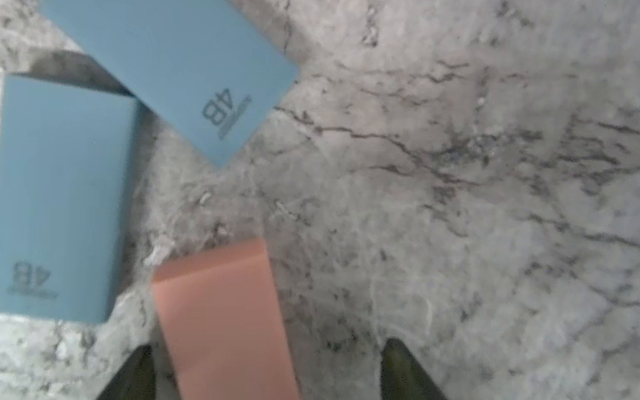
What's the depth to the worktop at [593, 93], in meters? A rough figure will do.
It's roughly 0.10 meters from the lens.
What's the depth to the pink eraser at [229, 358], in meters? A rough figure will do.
It's roughly 0.09 meters from the lens.
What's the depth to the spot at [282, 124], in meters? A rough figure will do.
It's roughly 0.09 meters from the lens.
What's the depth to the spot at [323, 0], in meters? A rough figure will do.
It's roughly 0.08 meters from the lens.
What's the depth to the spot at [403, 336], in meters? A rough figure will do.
It's roughly 0.11 meters from the lens.
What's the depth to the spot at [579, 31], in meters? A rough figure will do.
It's roughly 0.10 meters from the lens.
